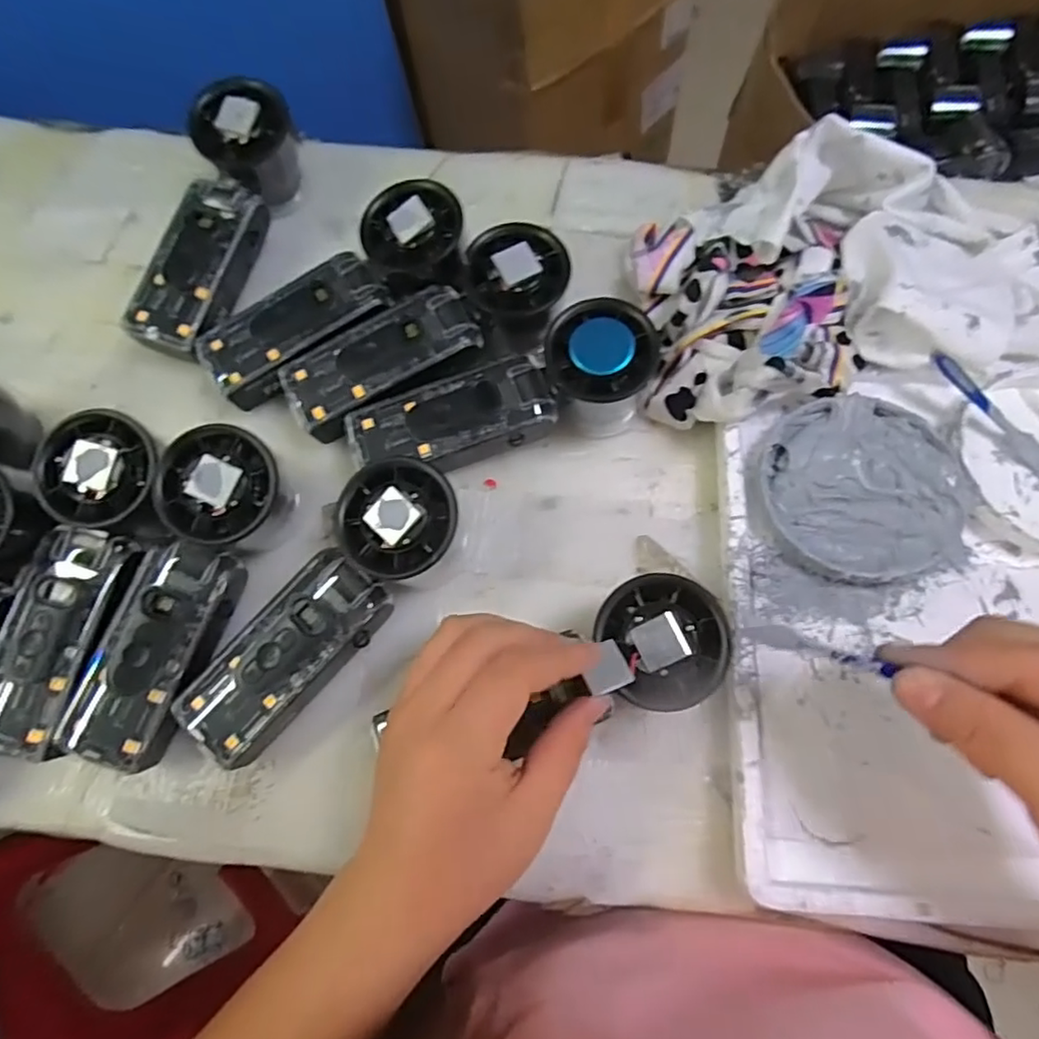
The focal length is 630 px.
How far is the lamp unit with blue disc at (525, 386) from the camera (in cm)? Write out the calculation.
Endpoints: (360, 464), (651, 324)
Actual span ≈ 17.5 cm
Span in pixels = sqrt((651 - 360)^2 + (464 - 324)^2) = 323 px
Depth = focal length * actual span / span in pixels = 630 * 17.5 / 323 = 34.1 cm
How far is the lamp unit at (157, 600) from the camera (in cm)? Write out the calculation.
Endpoints: (239, 429), (109, 769)
Actual span ≈ 18.1 cm
Span in pixels = sqrt((239 - 109)^2 + (769 - 429)^2) = 364 px
Depth = focal length * actual span / span in pixels = 630 * 18.1 / 364 = 31.3 cm
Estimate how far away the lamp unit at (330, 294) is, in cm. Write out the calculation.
Endpoints: (213, 381), (461, 204)
Actual span ≈ 17.5 cm
Span in pixels = sqrt((461 - 213)^2 + (381 - 204)^2) = 305 px
Depth = focal length * actual span / span in pixels = 630 * 17.5 / 305 = 36.1 cm
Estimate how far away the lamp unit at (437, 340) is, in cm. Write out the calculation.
Endpoints: (293, 412), (565, 249)
Actual span ≈ 17.6 cm
Span in pixels = sqrt((565 - 293)^2 + (412 - 249)^2) = 317 px
Depth = focal length * actual span / span in pixels = 630 * 17.6 / 317 = 35.0 cm
